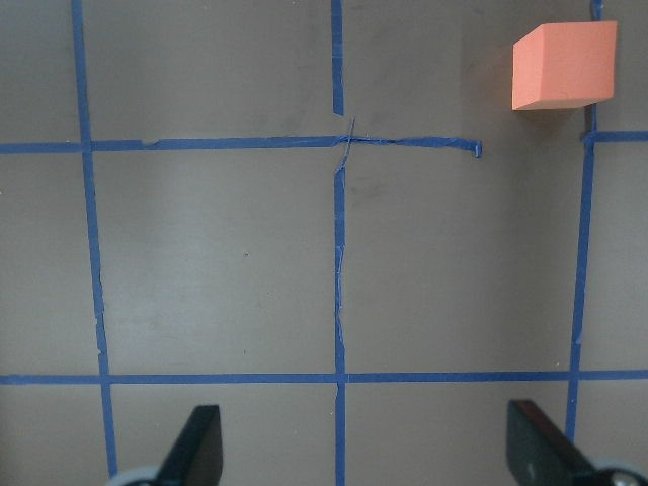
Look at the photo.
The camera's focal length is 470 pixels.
With image x growing to the right, if the target is the blue tape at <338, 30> and the gripper is at the orange block at <563, 63>, is the error (target x minus gripper x) positive or negative?
(A) positive
(B) negative
-> (B)
If a robot misplaced the orange block at <563, 63> onto the blue tape's location, which direction in the image fixes it, right or left?
(A) left
(B) right
-> (B)
